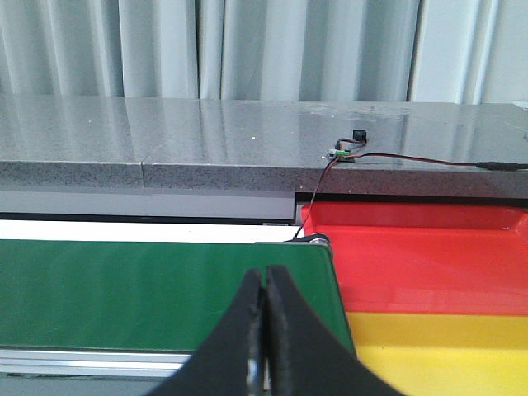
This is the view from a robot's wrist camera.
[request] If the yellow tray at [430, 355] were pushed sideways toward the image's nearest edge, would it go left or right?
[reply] right
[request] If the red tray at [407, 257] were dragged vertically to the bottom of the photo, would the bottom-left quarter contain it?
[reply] no
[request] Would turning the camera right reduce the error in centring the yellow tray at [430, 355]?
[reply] yes
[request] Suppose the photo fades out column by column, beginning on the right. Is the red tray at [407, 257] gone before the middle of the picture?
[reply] yes
